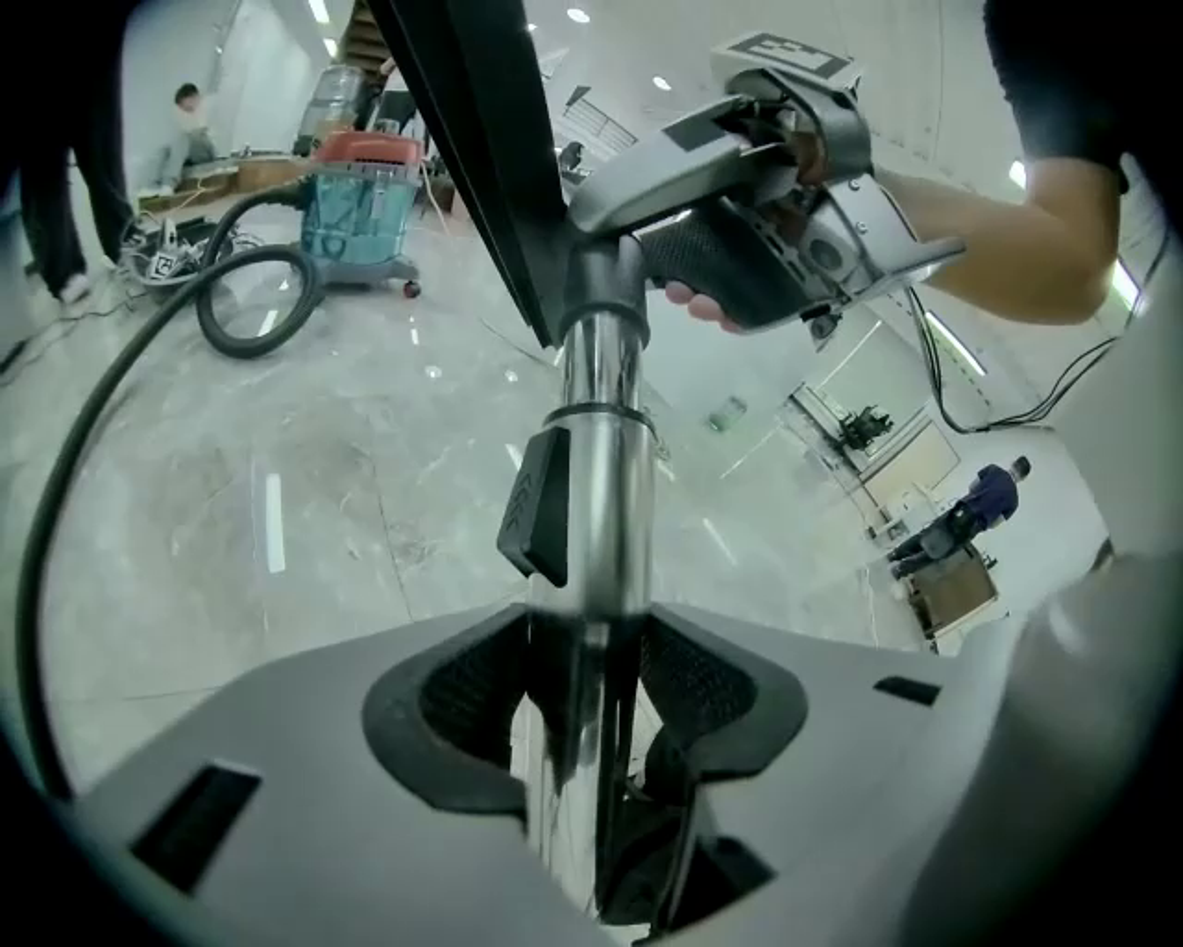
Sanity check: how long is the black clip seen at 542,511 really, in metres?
0.049 m
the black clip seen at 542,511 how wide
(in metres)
0.021 m
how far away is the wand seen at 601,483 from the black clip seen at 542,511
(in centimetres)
2.2 cm
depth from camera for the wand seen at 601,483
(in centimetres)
9.5 cm
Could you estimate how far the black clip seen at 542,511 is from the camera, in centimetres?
9.2 cm
